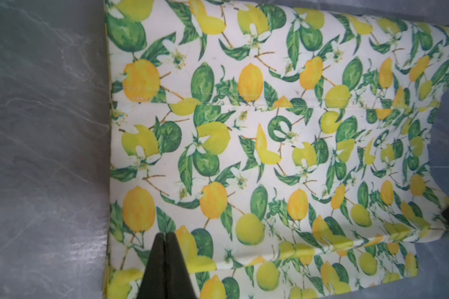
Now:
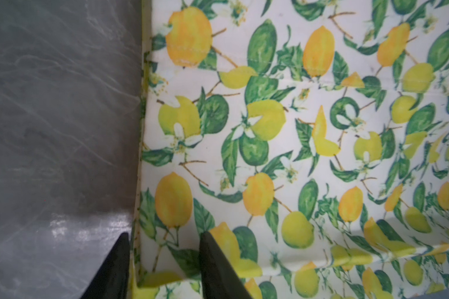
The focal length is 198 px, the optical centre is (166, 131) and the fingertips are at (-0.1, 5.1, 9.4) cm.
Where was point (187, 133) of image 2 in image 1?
[148, 153]
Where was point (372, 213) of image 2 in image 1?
[319, 211]
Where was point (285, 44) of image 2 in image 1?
[221, 79]
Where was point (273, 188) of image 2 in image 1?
[226, 194]
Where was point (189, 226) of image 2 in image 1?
[153, 230]
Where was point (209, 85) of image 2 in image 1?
[162, 114]
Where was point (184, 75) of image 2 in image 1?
[140, 109]
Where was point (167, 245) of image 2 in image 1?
[133, 247]
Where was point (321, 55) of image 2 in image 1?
[253, 85]
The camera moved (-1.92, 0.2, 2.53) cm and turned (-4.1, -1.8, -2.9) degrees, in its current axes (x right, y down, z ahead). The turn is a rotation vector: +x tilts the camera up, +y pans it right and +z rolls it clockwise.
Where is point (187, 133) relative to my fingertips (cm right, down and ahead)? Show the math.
Match in image 1: (148, 153)
Lens distortion: small
Corrected for the turn = (148, 153) rotated by (4.1, 1.8, 2.9) degrees = (154, 138)
Parallax in x = 154 - 187 = -33 px
Pixels from centre = 154 - 166 = -12 px
Depth = (focal length * move right - pixels from centre * move ahead) / parallax = (198 * (-1.92) - (-12) * 2.53) / (-33) = (-380.16 - (-30.36)) / (-33) = -349.8 / (-33) = 10.6 cm
Right of the camera = (x - centre x) * depth / focal length = (187 - 166) * 10.6 / 198 = 1.1 cm
Down from the camera = (y - centre y) * depth / focal length = (133 - 131) * 10.6 / 198 = 0.1 cm
Offset = (right, down, depth) - fingertips = (1.1, 0.1, 10.6) - (-0.1, 5.1, 9.4) = (1.2, -5.0, 1.2) cm
If I closed now, would that point be between the fingertips? no
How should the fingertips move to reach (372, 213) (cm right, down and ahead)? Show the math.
Match in image 1: (319, 211)
Lens distortion: small
Corrected for the turn = (319, 211) rotated by (4.1, 1.8, 2.9) degrees = (321, 204)
Parallax in x = 321 - 372 = -51 px
Pixels from centre = 321 - 166 = 155 px
Depth = (focal length * move right - pixels from centre * move ahead) / parallax = (198 * (-1.92) - 155 * 2.53) / (-51) = (-380.16 - 392.15) / (-51) = -772.31 / (-51) = 15.1 cm
Right of the camera: about 15.8 cm
Down from the camera: about 5.9 cm
Offset = (right, down, depth) - fingertips = (15.8, 5.9, 15.1) - (-0.1, 5.1, 9.4) = (15.9, 0.8, 5.7) cm
If I closed now, would that point be between the fingertips? no
